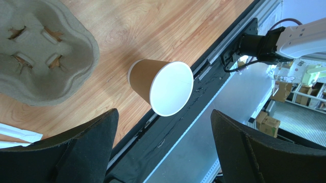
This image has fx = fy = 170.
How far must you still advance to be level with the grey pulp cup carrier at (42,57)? 3.2 in.
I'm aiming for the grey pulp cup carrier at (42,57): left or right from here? Left.
